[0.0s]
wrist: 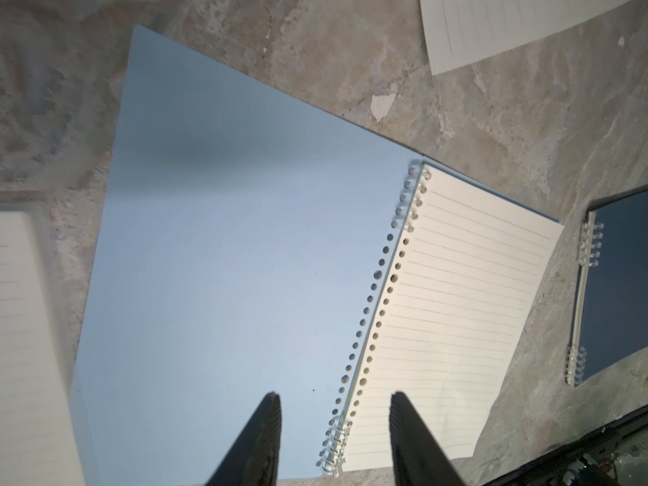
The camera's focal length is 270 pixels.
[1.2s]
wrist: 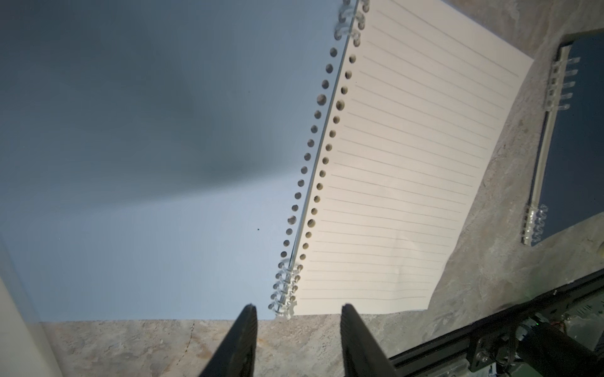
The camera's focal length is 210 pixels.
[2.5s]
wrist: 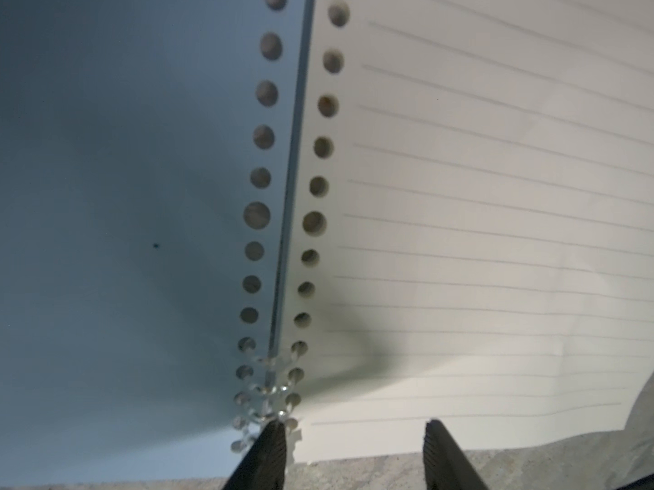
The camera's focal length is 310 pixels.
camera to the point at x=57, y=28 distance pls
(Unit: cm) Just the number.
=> 7
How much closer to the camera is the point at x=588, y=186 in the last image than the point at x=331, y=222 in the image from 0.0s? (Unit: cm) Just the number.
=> 9
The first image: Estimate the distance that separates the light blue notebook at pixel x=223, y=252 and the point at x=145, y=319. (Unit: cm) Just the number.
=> 6
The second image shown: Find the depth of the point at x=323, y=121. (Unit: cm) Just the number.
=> 16
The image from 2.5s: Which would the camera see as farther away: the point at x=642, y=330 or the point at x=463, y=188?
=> point at x=642, y=330
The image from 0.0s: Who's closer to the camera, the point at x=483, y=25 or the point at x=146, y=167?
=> point at x=146, y=167
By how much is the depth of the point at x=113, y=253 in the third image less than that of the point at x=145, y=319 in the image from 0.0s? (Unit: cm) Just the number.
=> 8
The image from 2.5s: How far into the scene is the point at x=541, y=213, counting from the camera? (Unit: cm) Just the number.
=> 10
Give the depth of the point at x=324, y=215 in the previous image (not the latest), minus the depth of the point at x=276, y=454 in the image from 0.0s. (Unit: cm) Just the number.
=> 9
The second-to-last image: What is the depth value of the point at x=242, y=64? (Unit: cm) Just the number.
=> 13
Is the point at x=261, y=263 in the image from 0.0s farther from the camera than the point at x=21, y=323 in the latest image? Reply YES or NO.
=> YES
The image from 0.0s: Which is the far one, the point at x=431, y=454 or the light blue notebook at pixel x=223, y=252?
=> light blue notebook at pixel x=223, y=252
